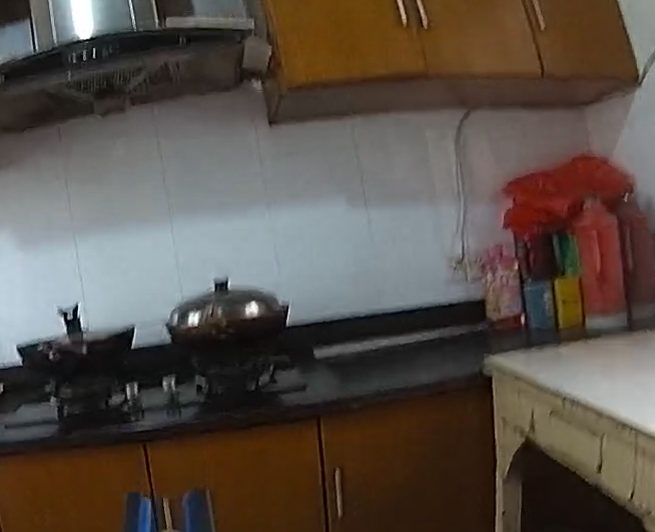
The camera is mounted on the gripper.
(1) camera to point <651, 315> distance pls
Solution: Maybe 167.2 cm.
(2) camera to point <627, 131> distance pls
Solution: Maybe 183.7 cm.
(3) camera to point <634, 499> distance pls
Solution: Maybe 75.0 cm.
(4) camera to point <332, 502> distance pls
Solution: Maybe 129.5 cm.
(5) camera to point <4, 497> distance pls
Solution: Maybe 116.7 cm.
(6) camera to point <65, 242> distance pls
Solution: Maybe 174.8 cm.
